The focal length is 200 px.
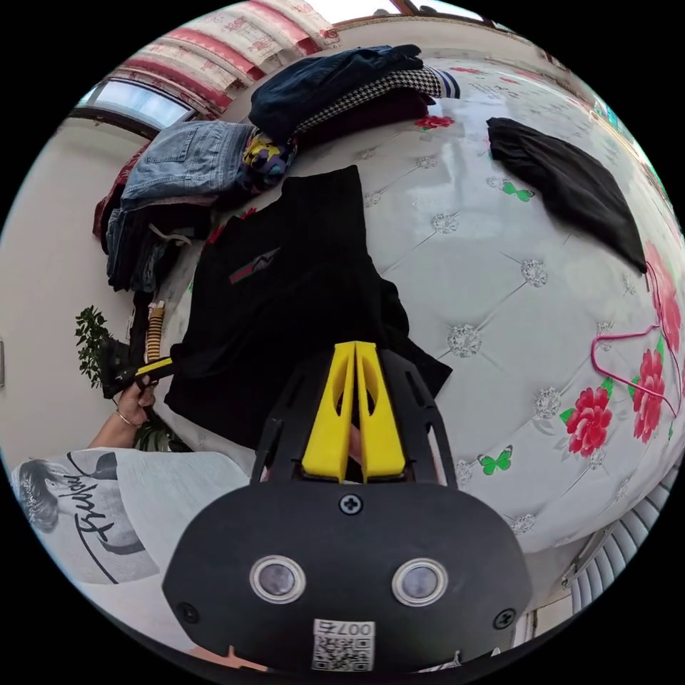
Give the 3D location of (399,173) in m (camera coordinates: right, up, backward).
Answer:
(0.108, 0.329, -0.282)

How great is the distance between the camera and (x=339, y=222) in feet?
0.996

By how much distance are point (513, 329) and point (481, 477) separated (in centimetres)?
18.8

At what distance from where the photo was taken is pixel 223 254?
1.579 ft

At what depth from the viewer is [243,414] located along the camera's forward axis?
0.347m

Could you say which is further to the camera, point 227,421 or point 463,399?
point 227,421

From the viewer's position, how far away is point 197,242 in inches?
25.81

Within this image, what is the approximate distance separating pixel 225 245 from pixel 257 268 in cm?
22.3

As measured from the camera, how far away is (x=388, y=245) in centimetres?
27.5

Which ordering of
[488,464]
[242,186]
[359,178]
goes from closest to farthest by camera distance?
[488,464] < [359,178] < [242,186]

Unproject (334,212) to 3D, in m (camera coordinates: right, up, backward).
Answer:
(-0.014, 0.244, -0.313)

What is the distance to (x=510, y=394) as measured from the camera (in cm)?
18.5

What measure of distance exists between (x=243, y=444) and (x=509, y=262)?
0.542 metres

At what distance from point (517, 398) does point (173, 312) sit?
1084mm

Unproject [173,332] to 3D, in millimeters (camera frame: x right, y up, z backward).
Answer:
(-690, 67, -640)

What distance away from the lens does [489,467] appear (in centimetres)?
18.1

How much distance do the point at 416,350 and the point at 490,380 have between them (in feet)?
0.329

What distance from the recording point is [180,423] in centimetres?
53.2

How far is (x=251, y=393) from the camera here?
339 mm

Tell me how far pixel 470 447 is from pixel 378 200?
15.85 inches

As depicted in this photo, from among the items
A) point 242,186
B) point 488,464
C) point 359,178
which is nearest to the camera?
point 488,464

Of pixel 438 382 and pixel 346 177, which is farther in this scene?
pixel 346 177

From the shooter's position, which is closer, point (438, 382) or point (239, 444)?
point (438, 382)
